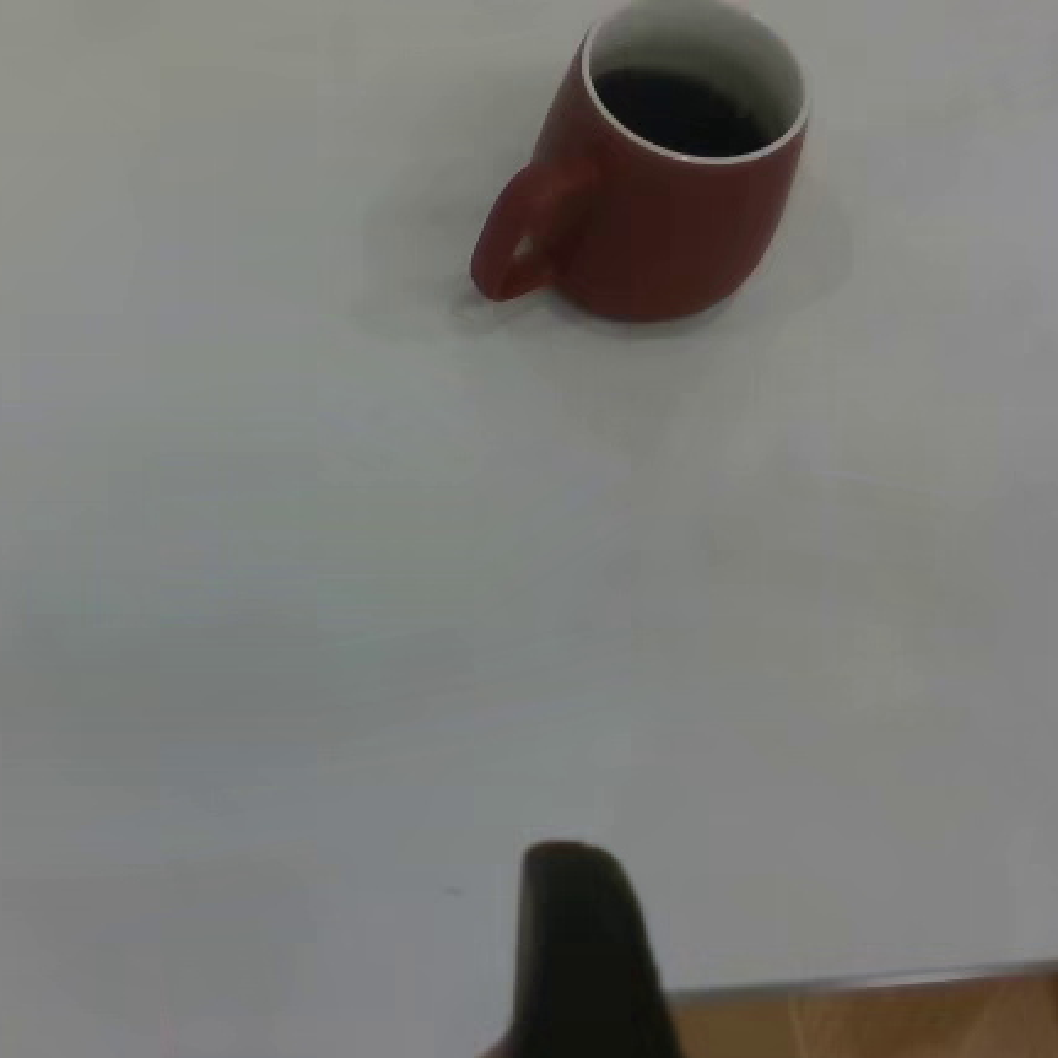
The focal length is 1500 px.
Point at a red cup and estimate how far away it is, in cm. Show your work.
Location: (646, 231)
Endpoints: (547, 117), (769, 238)
Size in the image = √((769 − 547)² + (238 − 117)²) = 253 px
Real size ≈ 9.3 cm
Distance from the camera = focal length × real size ÷ size in the image = 1500 × 9.3 ÷ 253 = 55.1 cm
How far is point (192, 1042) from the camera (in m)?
0.46
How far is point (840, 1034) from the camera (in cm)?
139.0
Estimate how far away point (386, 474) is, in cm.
55.3
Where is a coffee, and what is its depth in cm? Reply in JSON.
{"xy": [678, 111], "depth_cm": 56.9}
